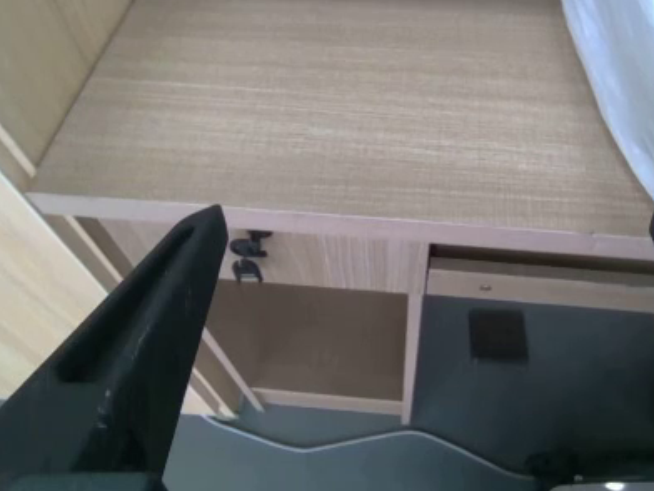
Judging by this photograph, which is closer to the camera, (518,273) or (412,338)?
(518,273)

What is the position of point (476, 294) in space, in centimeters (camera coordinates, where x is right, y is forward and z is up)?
(14.5, 51.6, -4.8)

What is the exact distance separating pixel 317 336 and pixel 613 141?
0.66 metres

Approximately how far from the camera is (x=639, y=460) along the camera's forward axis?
922 millimetres

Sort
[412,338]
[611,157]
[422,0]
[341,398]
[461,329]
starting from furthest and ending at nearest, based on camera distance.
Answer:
[461,329]
[341,398]
[412,338]
[422,0]
[611,157]

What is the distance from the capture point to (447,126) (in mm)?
447

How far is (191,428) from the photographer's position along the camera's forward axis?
1.05 metres

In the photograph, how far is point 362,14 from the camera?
1.745 ft

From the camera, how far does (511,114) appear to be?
0.45 meters

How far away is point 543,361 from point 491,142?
0.75 metres

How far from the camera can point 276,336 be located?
979mm

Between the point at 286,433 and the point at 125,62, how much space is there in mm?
737

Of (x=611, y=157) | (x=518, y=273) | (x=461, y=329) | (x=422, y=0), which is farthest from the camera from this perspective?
(x=461, y=329)

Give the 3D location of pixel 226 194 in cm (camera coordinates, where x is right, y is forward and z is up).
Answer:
(-7.7, 42.1, 3.9)

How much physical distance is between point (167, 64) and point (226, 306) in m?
0.37

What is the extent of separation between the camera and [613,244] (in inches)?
15.29

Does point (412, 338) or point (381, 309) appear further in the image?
point (381, 309)

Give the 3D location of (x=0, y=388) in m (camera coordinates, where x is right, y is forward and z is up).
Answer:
(-0.572, 1.003, -0.251)

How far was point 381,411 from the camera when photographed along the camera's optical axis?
1005 mm

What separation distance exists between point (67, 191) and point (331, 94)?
0.741 ft

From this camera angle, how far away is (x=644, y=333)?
1054 mm

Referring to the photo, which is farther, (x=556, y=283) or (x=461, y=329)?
(x=461, y=329)

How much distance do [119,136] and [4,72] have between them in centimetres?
8.8
